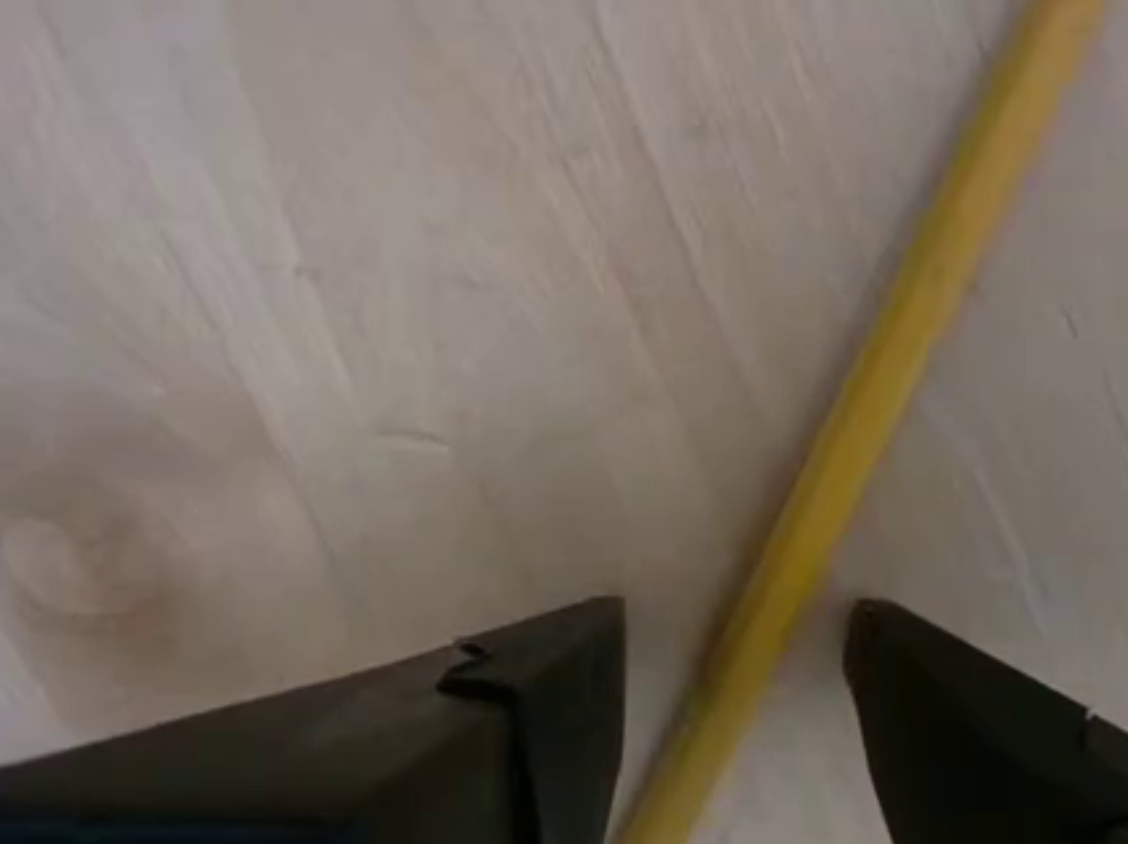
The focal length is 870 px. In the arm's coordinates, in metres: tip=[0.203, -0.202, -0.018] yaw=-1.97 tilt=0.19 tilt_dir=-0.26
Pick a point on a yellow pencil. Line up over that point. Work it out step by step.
Yellow pencil: pixel (1035, 70)
Where the gripper would land: (716, 640)
Offset right in the picture ≈ 0.031 m
Offset up in the picture ≈ 0.064 m
Picture right, in the arm's axes = (cos(yaw), sin(yaw)) = (cos(-1.97), sin(-1.97)) = (-0.389, -0.921)
Picture up, in the arm's axes = (-sin(yaw), cos(yaw)) = (0.921, -0.389)
Move = offset right * picture right + offset up * picture up = 0.031 * (-0.389, -0.921) + 0.064 * (0.921, -0.389) = (0.047, -0.053) m
New position = tip + move = (0.203, -0.202) + (0.047, -0.053) = (0.250, -0.255) m
Length of the move = sqrt(0.047^2 + (-0.053)^2) = 0.071 m
Already lined up (within 0.02 m)? 0.071 >= 0.02, so no
